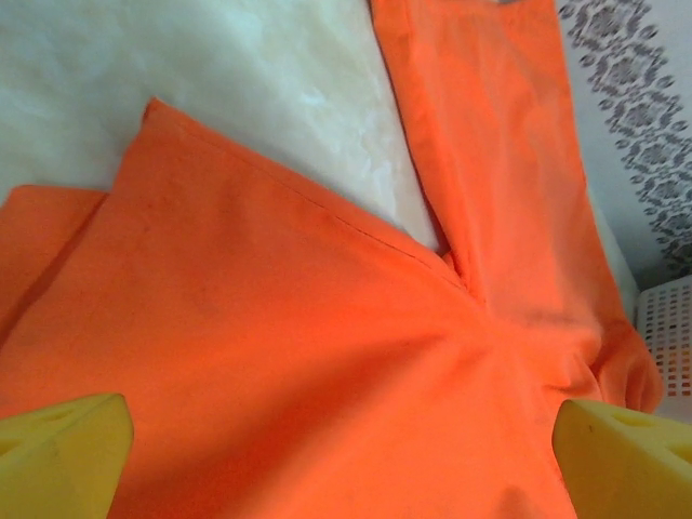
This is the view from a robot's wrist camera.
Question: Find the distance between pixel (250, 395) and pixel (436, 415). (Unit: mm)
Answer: about 129 mm

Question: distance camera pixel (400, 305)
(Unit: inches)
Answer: about 9.6 in

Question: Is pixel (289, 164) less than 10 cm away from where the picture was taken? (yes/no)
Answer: no

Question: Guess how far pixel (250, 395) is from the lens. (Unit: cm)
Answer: about 17.9 cm

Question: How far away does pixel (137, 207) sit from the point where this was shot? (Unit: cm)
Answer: about 16.2 cm

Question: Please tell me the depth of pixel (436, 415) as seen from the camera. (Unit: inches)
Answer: about 10.1 in

